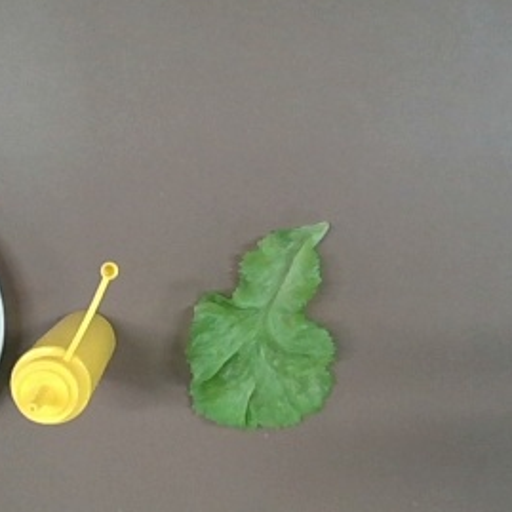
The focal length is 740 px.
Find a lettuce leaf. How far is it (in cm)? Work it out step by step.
Pixel: (267, 334)
Endpoints: (255, 246), (265, 426)
Apparent span = sqrt((265 - 255)^2 + (426 - 246)^2) = 180 px
Real span ≈ 14.0 cm
Depth = focal length * real span / apparent span = 740 * 14.0 / 180 = 57.6 cm
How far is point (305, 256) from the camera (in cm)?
54.3
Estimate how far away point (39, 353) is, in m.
0.427
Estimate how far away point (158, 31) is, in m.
0.535
